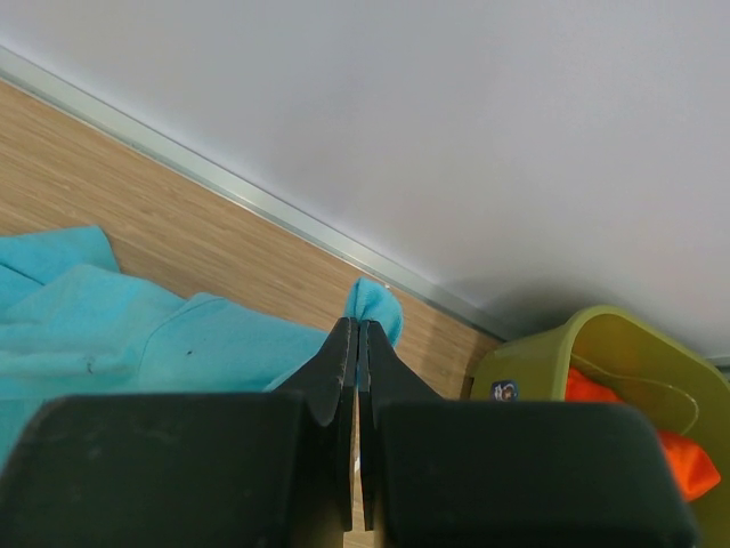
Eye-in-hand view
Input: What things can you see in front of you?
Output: I can see a turquoise cloth, an olive-green bin with orange fabric in it, a wooden surface, a pale wall and my gripper.
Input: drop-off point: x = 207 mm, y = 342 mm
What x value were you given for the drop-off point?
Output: The x value for the drop-off point is 207 mm.
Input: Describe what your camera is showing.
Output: My dark gripper is at a turquoise garment lying on a wood-look surface beside a pale wall, with an olive-green bin containing orange fabric on the right.
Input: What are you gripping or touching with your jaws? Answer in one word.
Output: Cloth
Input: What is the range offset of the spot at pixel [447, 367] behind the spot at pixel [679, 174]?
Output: about 21.7 centimetres
